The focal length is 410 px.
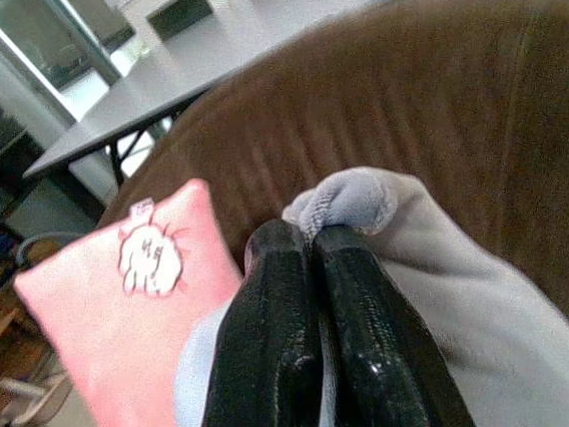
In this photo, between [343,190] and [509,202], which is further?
[509,202]

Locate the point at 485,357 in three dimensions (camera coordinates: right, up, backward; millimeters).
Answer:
(50, -36, -101)

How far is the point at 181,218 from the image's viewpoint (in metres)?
0.462

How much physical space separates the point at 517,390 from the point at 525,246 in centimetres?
34.2

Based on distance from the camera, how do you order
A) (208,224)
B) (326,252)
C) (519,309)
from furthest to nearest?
(208,224)
(519,309)
(326,252)

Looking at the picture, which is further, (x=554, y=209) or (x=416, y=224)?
(x=554, y=209)

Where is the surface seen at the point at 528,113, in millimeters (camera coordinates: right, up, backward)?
(217, 89, -359)

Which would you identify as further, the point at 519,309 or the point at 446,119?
the point at 446,119

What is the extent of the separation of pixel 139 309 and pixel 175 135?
0.893ft

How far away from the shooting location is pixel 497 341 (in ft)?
0.336

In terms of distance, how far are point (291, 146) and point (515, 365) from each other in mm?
426

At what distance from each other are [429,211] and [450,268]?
0.017m

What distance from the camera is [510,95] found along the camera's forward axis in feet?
1.209

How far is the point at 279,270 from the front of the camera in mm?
72

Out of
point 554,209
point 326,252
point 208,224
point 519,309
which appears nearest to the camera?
point 326,252

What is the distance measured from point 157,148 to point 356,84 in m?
0.314

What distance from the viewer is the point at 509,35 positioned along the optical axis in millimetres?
373

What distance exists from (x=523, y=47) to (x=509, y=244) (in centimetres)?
18.5

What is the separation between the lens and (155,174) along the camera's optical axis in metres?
0.580

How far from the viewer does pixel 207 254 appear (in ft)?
1.518

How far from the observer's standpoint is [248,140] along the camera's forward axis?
529mm

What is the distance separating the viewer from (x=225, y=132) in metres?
0.545

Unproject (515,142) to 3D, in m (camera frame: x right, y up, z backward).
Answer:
(0.212, 0.065, -0.371)
